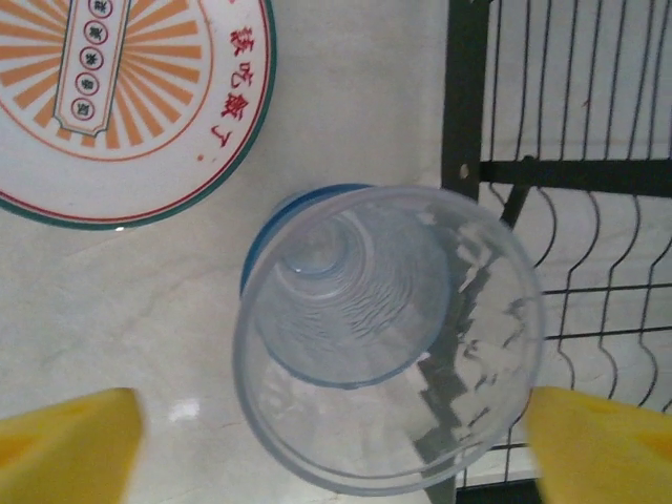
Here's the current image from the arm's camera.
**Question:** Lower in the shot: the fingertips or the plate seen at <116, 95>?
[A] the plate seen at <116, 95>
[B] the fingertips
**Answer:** B

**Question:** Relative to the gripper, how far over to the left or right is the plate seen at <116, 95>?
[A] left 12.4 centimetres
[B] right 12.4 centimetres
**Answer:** A

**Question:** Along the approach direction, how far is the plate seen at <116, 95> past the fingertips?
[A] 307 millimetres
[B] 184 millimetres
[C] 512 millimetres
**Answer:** B

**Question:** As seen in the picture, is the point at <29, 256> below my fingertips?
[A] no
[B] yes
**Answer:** A

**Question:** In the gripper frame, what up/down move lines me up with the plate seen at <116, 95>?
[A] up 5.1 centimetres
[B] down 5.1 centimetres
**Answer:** A

